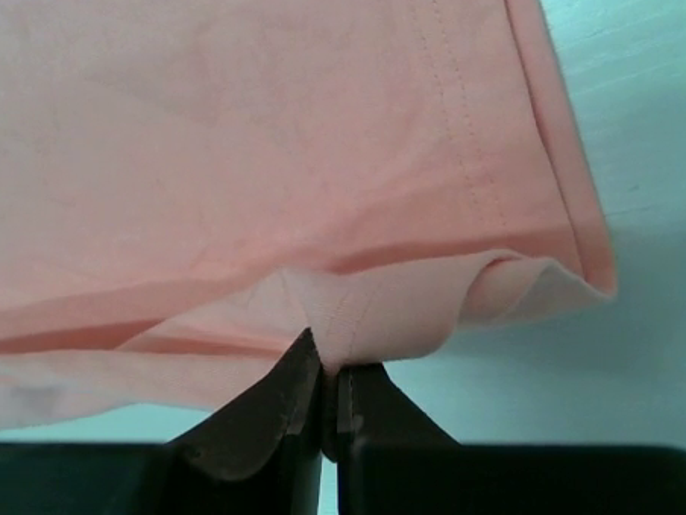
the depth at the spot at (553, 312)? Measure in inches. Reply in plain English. From where the picture was taken, the spot at (553, 312) is about 7.4 in away.
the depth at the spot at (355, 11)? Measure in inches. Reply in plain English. From where the picture was taken, the spot at (355, 11) is about 6.8 in away.
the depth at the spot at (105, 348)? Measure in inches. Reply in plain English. From where the picture was taken, the spot at (105, 348) is about 10.4 in away.
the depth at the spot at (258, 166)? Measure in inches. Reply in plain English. From where the picture was taken, the spot at (258, 166) is about 8.1 in away.
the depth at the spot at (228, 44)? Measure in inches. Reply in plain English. From where the picture was taken, the spot at (228, 44) is about 7.6 in away.
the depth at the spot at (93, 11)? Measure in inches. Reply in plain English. From where the picture was taken, the spot at (93, 11) is about 8.2 in away.
